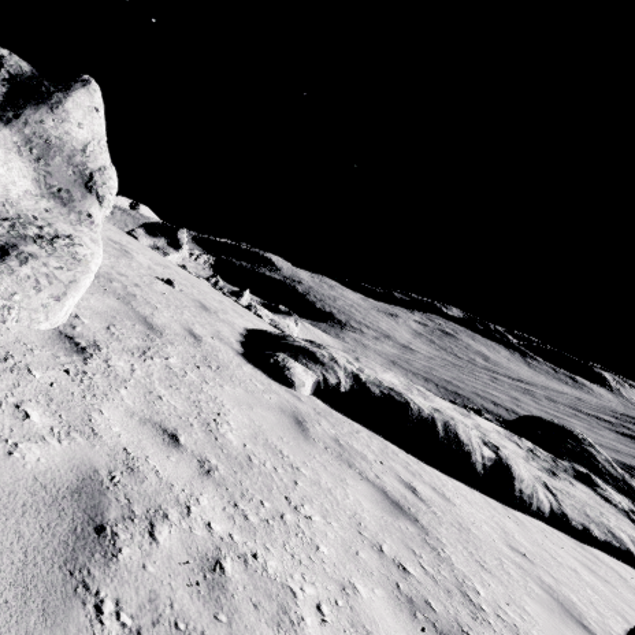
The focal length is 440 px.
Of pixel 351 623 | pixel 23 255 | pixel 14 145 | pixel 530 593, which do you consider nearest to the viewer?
pixel 351 623

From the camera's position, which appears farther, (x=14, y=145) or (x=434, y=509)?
(x=434, y=509)

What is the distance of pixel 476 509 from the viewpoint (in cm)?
787

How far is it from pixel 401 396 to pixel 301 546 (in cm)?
679

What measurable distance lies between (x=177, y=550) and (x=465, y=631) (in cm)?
257

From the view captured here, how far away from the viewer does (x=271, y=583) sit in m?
2.86

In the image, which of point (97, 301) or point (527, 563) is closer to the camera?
point (97, 301)

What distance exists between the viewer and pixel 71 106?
215 inches

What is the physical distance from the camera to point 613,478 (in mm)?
19758

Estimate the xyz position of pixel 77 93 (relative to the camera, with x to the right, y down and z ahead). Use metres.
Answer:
(-3.11, -2.92, 5.57)

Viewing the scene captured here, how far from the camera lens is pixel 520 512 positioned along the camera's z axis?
10285 mm

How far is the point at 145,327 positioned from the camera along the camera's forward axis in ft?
20.4

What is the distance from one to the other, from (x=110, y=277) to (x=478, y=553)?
7076 mm

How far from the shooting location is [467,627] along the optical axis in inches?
150

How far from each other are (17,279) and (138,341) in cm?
167

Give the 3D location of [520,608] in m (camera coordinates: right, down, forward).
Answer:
(2.17, 3.05, 4.87)

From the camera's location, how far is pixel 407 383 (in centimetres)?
1919

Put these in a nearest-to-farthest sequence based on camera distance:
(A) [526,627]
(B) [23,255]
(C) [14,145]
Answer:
(B) [23,255] → (A) [526,627] → (C) [14,145]

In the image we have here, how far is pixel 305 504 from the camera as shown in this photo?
4.12m

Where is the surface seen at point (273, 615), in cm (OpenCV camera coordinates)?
(-24, 164, 263)

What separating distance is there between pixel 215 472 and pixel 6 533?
5.61 ft

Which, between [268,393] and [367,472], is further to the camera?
[268,393]

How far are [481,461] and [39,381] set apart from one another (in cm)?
906
